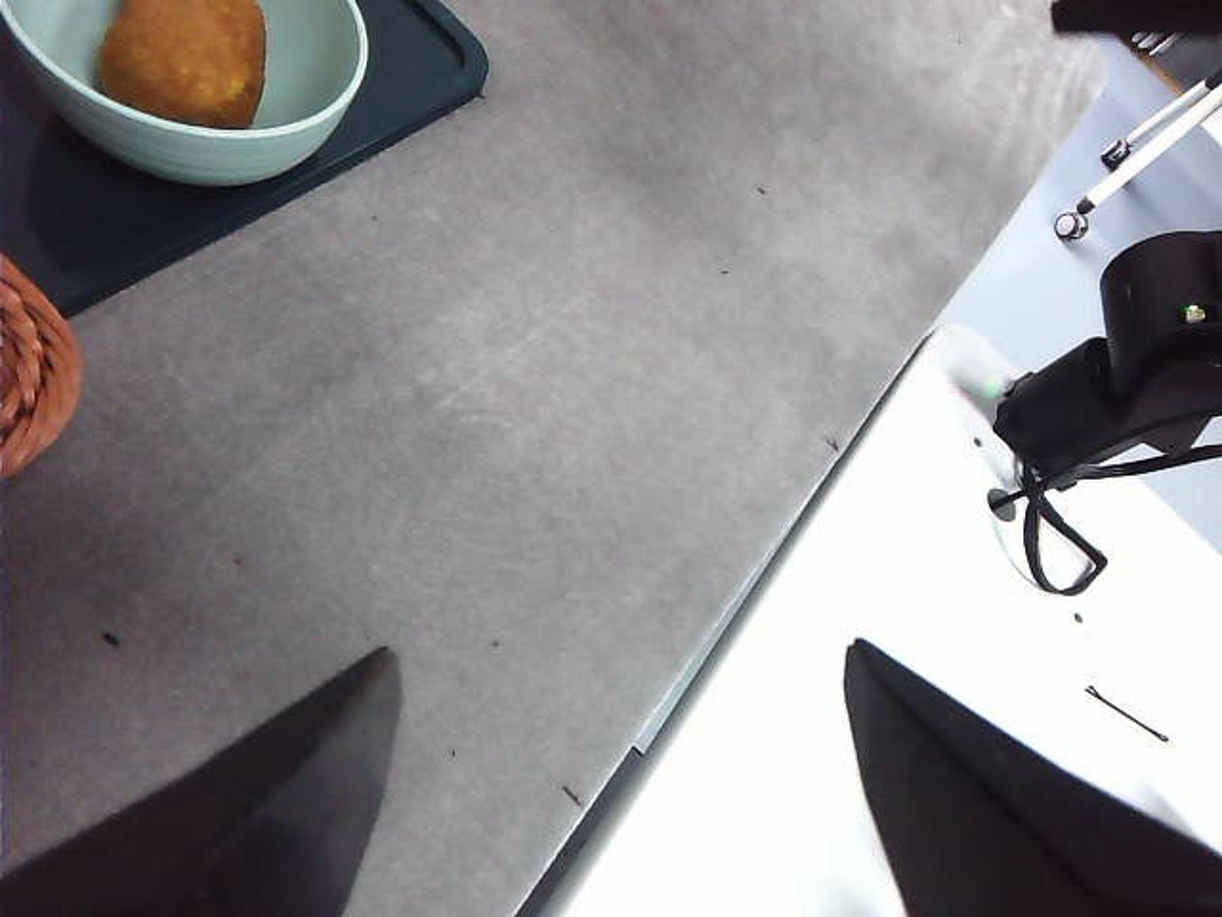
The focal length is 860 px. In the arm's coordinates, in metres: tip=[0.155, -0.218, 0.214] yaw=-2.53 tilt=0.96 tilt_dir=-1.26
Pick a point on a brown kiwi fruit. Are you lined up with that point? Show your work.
Brown kiwi fruit: pixel (184, 58)
Going straight down, the gripper lands at: (397, 847)
Offset right in the image ≈ -0.119 m
Offset up in the image ≈ 0.247 m
Image right, in the arm's axes = (cos(yaw), sin(yaw)) = (cos(-2.53), sin(-2.53)) = (-0.819, -0.574)
Image up, in the arm's axes = (-sin(yaw), cos(yaw)) = (0.574, -0.819)
Move = offset right × image right + offset up × image up = -0.119 × (-0.819, -0.574) + 0.247 × (0.574, -0.819) = (0.239, -0.134) m
New position = tip + move = (0.155, -0.218) + (0.239, -0.134) = (0.394, -0.352) m
Distance to move = √(0.239² + (-0.134)²) = 0.274 m
Lined up (within 0.02 m)? 0.274 ≥ 0.02, so no
